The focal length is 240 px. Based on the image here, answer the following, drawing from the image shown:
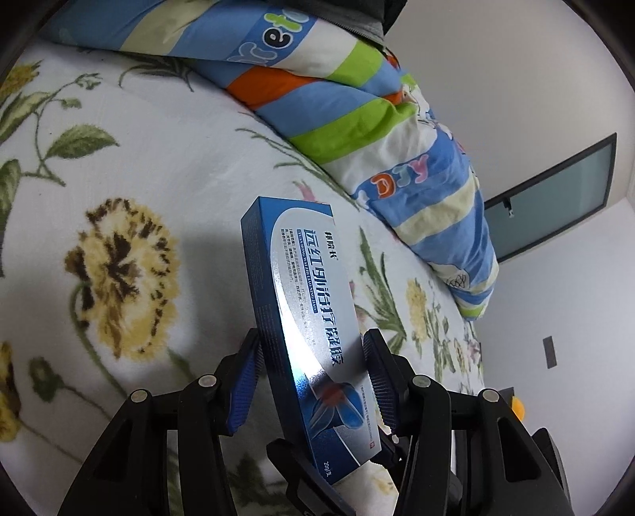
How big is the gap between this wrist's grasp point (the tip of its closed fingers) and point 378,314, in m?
0.142

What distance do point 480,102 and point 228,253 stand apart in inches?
44.18

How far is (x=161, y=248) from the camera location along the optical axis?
0.405 ft

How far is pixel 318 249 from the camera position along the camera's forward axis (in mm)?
111

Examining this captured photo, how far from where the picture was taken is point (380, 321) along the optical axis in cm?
25.3

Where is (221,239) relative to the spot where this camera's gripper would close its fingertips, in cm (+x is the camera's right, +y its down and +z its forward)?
(-6.3, -5.6, 2.5)

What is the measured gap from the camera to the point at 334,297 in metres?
0.109

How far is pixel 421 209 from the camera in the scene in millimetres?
344

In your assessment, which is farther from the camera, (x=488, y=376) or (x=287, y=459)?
(x=488, y=376)

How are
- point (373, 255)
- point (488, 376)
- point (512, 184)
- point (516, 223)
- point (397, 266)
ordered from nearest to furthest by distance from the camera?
point (373, 255) < point (397, 266) < point (512, 184) < point (516, 223) < point (488, 376)

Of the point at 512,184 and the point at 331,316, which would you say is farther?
the point at 512,184

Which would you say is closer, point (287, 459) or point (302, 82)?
point (287, 459)

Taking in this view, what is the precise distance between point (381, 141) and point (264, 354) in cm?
26.1

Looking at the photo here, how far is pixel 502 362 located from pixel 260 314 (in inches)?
85.73

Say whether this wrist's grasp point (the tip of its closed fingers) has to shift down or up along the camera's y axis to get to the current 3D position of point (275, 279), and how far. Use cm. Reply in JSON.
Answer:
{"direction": "up", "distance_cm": 3.1}

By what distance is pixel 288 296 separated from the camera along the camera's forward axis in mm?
98

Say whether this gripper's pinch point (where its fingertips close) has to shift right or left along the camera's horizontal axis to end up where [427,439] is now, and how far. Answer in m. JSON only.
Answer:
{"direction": "right", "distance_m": 0.030}

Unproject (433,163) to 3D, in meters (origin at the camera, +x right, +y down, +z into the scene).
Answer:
(0.164, -0.150, 0.289)

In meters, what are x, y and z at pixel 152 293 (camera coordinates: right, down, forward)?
(-0.088, 0.013, 0.111)

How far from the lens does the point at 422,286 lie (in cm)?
40.4

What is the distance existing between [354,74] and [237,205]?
209 millimetres

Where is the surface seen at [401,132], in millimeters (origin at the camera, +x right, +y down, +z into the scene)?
(104, -168, 251)

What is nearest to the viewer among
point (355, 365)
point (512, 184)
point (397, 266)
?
point (355, 365)

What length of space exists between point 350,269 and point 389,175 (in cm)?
15.5

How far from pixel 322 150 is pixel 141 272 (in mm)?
236

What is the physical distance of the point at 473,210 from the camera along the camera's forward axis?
35.6 centimetres

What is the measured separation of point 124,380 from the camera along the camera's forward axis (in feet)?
0.265
